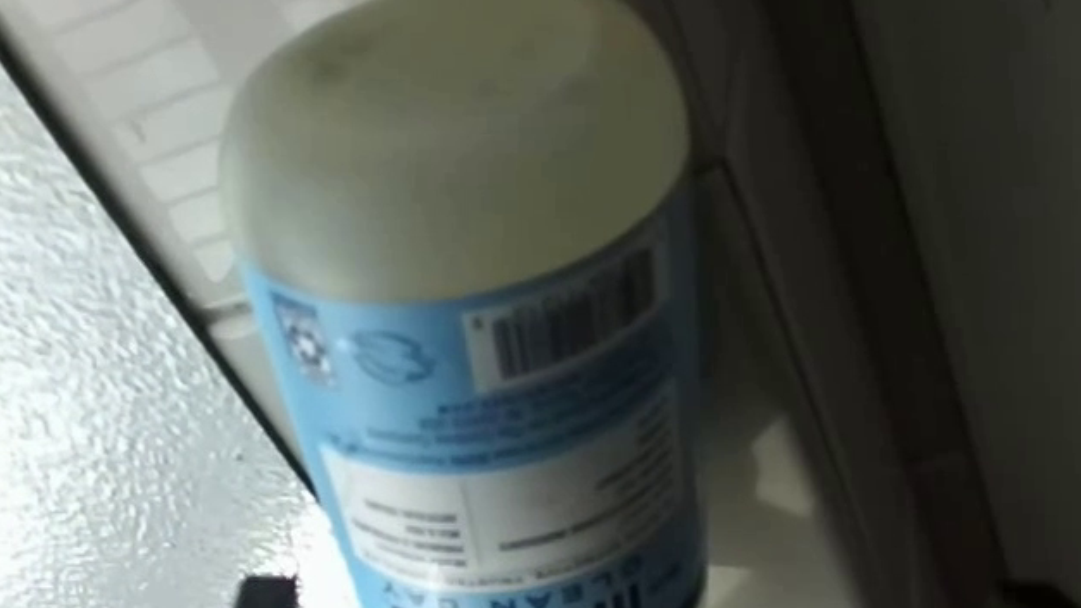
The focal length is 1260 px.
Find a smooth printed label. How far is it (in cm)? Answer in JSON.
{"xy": [493, 407], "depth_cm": 17.0}
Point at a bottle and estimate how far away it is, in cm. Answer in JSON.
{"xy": [456, 145], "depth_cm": 15.9}
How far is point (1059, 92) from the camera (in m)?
0.282
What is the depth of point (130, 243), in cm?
24.9
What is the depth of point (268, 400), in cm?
27.3
